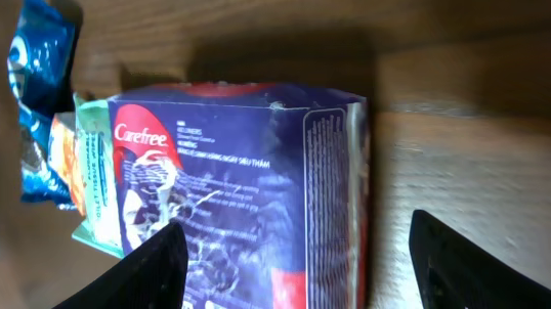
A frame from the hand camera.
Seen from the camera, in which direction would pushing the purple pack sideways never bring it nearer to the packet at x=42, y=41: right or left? right
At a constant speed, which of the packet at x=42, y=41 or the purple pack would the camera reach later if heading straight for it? the packet
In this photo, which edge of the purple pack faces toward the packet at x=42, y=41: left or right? left
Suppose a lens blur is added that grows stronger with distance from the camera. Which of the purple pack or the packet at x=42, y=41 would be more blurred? the packet
